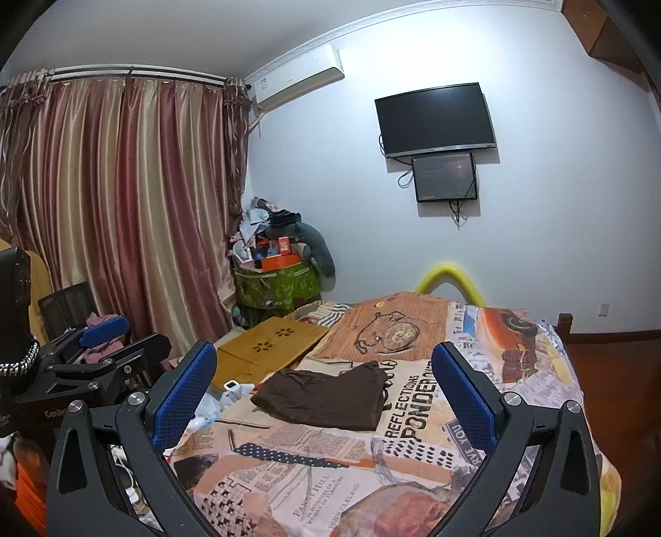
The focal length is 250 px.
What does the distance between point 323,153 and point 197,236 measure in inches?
45.44

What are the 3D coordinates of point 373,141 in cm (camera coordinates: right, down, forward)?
(35.4, -92.9, 157.3)

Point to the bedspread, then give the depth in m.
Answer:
(331, 475), 0.276 m

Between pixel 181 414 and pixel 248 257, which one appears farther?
pixel 248 257

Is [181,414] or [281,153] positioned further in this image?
[281,153]

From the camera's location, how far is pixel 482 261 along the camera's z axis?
4.562ft

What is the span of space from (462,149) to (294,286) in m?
1.465

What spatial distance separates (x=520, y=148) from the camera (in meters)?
1.040

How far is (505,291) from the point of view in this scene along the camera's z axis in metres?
1.339

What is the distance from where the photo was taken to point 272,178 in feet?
7.042

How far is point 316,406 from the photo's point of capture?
1.565 ft

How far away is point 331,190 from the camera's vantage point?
1861 millimetres

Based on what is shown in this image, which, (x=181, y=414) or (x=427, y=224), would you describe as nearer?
(x=181, y=414)

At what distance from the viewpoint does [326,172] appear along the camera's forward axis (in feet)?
6.054

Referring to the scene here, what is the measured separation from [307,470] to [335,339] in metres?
0.589

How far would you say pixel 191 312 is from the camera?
167.1 cm

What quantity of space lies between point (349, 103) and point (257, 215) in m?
1.188

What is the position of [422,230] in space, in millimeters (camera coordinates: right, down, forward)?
(654, -297, 1568)
